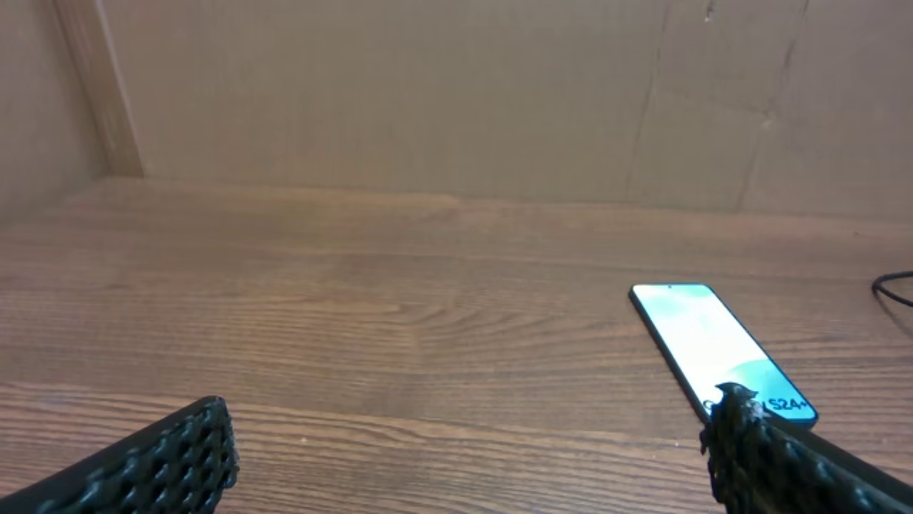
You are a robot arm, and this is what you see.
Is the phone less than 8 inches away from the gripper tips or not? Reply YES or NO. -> NO
